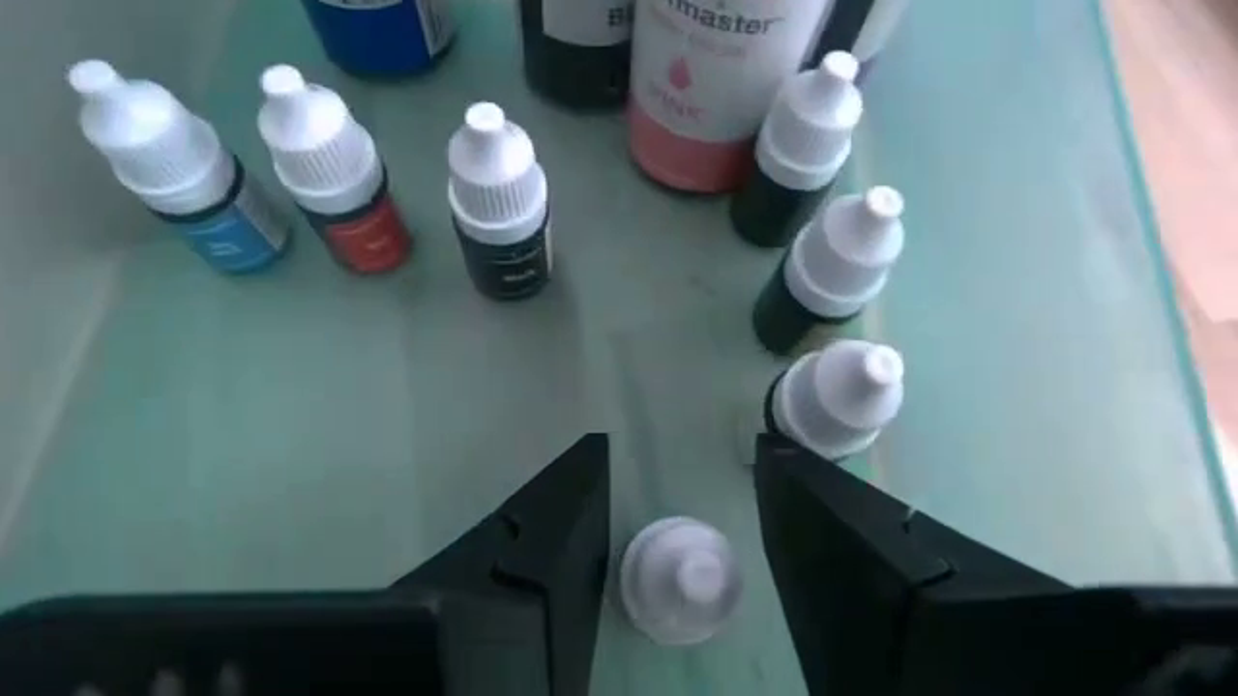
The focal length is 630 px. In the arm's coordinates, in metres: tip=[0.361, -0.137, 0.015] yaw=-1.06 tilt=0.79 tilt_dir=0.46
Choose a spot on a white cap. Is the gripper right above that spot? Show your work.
White cap: pixel (681, 569)
Spot straight below the gripper: (670, 493)
Error right in the picture ~ -0.003 m
Error up in the picture ~ -0.019 m
Picture right, in the arm's axes = (cos(yaw), sin(yaw)) = (cos(-1.06), sin(-1.06)) = (0.489, -0.872)
Picture up, in the arm's axes = (-sin(yaw), cos(yaw)) = (0.872, 0.489)
Move = error right * picture right + error up * picture up = -0.003 * (0.489, -0.872) + (-0.019) * (0.872, 0.489) = (-0.018, -0.007) m
Goal = tip + move = (0.361, -0.137) + (-0.018, -0.007) = (0.343, -0.144) m
Distance to move = sqrt((-0.018)**2 + (-0.007)**2) = 0.019 m
Lined up (within 0.02 m)? 0.019 < 0.02, so yes
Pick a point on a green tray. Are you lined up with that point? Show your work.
Green tray: pixel (1006, 231)
Spot straight below the gripper: (670, 493)
Error right in the picture ~ 0.092 m
Error up in the picture ~ 0.070 m
Picture right, in the arm's axes = (cos(yaw), sin(yaw)) = (cos(-1.06), sin(-1.06)) = (0.489, -0.872)
Picture up, in the arm's axes = (-sin(yaw), cos(yaw)) = (0.872, 0.489)
Move = error right * picture right + error up * picture up = 0.092 * (0.489, -0.872) + 0.070 * (0.872, 0.489) = (0.106, -0.046) m
Goal = tip + move = (0.361, -0.137) + (0.106, -0.046) = (0.467, -0.183) m
Distance to move = sqrt(0.106**2 + (-0.046)**2) = 0.116 m
Lined up (within 0.02 m)? 0.116 >= 0.02, so no
